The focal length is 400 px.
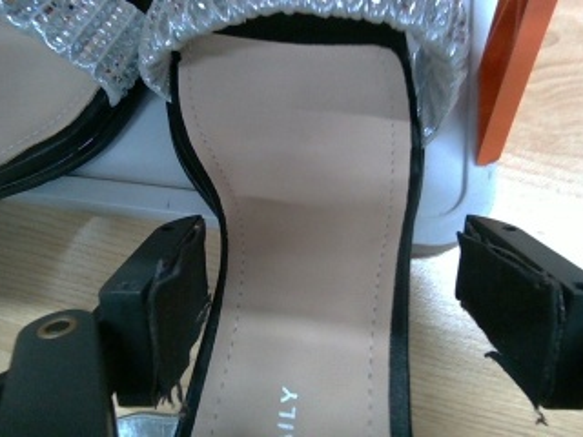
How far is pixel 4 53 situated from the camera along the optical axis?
148mm

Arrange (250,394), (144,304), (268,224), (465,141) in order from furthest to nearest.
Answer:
1. (465,141)
2. (268,224)
3. (250,394)
4. (144,304)

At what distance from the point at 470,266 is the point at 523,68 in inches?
2.46

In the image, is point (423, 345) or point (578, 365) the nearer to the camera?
point (578, 365)

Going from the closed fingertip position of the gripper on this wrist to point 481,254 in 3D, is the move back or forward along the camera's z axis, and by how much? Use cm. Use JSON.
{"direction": "back", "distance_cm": 2.9}

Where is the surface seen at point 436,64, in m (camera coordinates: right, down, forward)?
(0.042, -0.044, 0.113)

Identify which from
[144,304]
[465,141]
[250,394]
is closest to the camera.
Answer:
[144,304]

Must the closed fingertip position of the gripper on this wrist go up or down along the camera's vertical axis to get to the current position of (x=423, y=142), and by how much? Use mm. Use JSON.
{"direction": "up", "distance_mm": 33}

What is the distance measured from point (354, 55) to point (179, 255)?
0.088 meters

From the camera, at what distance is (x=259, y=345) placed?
0.306ft

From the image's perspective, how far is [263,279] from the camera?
102 mm

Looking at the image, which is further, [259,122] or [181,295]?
[259,122]

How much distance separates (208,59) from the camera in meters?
0.132

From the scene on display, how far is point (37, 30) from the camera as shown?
11.9 centimetres

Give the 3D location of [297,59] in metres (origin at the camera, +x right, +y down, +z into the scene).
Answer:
(0.002, -0.052, 0.129)

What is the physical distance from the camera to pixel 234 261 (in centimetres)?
9.2

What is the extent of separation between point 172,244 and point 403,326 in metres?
0.058

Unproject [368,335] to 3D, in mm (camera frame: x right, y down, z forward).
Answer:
(19, 28, 94)

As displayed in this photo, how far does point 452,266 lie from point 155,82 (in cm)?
11.7

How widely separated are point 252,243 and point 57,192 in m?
0.088

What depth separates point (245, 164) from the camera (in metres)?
0.119

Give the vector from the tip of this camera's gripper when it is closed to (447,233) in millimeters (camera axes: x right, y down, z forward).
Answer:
(39, -3, 13)

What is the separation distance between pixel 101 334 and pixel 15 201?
0.128 m

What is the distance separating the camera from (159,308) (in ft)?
0.221

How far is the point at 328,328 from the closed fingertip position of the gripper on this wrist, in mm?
25

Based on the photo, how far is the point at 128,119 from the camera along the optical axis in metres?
0.149
